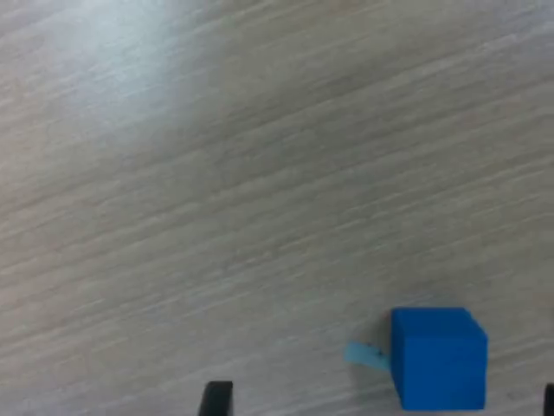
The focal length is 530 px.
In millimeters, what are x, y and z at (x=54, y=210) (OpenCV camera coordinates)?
(-79, 0, 190)

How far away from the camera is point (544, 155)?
177 mm

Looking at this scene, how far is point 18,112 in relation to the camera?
7.26 inches

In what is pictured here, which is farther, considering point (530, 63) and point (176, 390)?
point (176, 390)

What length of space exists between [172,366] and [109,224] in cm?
5.8

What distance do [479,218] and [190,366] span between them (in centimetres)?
11.7

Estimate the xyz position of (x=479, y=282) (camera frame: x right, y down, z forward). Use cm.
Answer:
(7.1, 2.5, 18.6)

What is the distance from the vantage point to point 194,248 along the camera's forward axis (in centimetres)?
19.0

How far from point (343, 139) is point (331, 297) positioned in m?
0.056

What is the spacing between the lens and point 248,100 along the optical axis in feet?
0.588

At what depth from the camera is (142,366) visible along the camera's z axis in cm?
19.9

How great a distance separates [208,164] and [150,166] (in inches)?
0.81

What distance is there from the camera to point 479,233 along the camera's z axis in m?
0.183

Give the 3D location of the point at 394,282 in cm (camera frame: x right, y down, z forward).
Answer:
(4.2, 2.6, 18.8)

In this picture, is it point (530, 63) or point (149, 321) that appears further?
point (149, 321)

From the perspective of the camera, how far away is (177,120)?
182mm

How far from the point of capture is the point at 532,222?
0.181 metres

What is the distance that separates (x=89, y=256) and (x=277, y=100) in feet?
0.289

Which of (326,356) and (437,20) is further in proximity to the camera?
(326,356)

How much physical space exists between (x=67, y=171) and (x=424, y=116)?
0.124 metres

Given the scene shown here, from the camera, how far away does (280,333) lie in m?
0.194
